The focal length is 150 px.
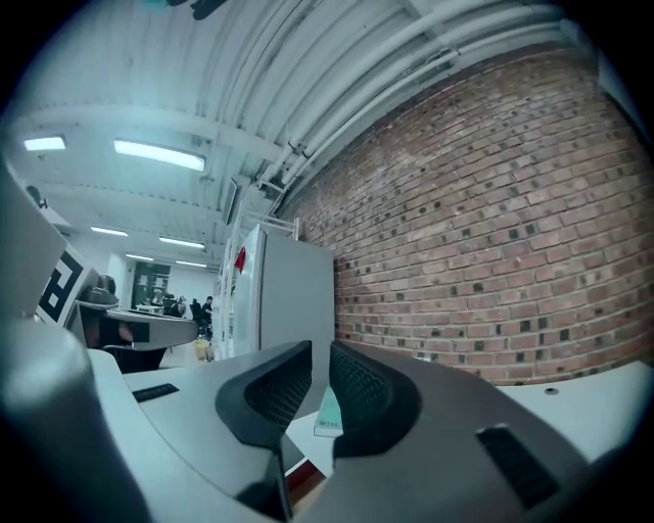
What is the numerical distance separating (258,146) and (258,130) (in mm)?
189

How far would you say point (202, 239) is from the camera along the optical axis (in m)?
3.439

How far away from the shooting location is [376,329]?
79.5 cm

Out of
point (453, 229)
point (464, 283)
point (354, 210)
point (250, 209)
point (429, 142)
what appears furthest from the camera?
point (250, 209)

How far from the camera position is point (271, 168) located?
5.039ft

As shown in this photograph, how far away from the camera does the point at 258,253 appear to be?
72.4 centimetres

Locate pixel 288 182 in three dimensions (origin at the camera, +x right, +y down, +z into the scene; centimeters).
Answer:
(-41.6, -93.2, 159.8)

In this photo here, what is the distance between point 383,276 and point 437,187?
0.547 metres

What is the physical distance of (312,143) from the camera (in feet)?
3.835

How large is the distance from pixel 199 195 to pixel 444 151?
3163 millimetres

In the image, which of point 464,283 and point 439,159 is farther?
point 439,159

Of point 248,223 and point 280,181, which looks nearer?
point 248,223

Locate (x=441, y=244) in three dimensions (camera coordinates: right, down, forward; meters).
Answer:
(0.527, -0.091, 0.601)

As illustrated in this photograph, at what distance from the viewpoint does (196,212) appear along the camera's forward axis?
237.8 cm

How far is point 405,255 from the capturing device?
2.421 ft

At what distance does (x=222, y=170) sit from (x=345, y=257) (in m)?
2.072

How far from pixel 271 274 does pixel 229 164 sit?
74.28 inches

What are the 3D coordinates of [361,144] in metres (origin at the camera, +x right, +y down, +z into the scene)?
(0.299, -1.009, 1.086)

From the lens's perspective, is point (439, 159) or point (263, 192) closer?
point (439, 159)

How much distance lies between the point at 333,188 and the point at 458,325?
1.304 meters

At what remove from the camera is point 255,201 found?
1953mm

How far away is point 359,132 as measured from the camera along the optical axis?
1.109 m

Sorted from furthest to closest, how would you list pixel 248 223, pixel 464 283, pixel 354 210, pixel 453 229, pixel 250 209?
pixel 250 209 → pixel 248 223 → pixel 354 210 → pixel 453 229 → pixel 464 283
